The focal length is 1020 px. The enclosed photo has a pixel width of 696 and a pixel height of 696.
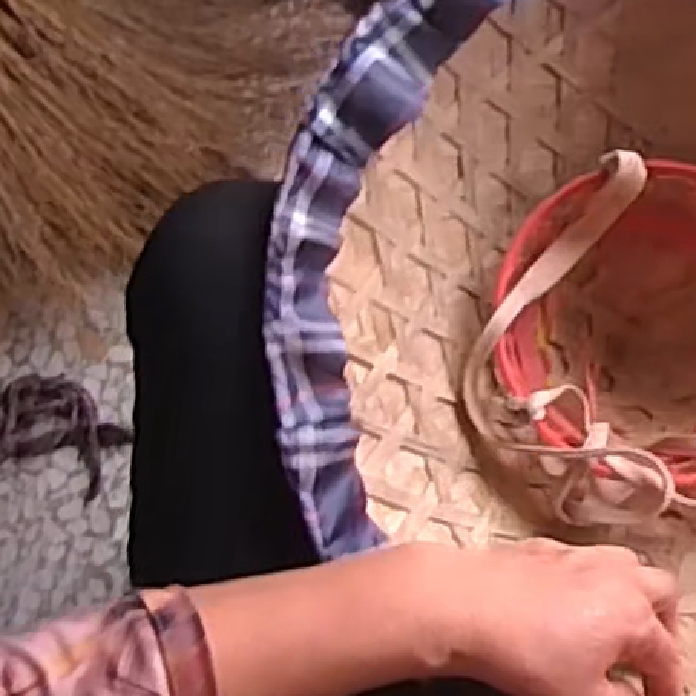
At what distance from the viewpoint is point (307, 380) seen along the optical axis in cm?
48.5

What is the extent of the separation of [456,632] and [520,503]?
19.2cm

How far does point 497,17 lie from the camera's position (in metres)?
0.552

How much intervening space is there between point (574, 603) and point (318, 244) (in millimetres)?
202

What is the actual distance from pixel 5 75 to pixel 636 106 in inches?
21.02

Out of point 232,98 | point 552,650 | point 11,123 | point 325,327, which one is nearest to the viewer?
point 552,650

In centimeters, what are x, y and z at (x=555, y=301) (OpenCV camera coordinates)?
(12.8, -2.9, 61.9)

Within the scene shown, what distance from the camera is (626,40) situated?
22.59 inches

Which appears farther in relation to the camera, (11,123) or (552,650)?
(11,123)

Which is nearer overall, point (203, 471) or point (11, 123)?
point (203, 471)

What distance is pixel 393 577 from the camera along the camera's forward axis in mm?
408

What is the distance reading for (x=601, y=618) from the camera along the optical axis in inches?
16.58

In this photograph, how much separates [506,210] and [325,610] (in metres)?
0.288

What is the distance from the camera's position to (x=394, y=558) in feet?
1.355

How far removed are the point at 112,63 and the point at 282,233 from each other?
496mm

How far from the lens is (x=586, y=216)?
0.570 meters

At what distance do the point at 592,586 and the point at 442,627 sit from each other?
7.4cm

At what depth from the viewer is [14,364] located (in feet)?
3.021

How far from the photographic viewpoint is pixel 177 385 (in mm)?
539

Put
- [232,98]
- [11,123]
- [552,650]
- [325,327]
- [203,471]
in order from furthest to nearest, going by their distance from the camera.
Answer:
[232,98]
[11,123]
[203,471]
[325,327]
[552,650]

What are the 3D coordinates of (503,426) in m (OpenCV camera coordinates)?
(0.089, 0.044, 0.573)

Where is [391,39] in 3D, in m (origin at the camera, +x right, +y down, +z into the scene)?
(0.023, -0.157, 0.513)
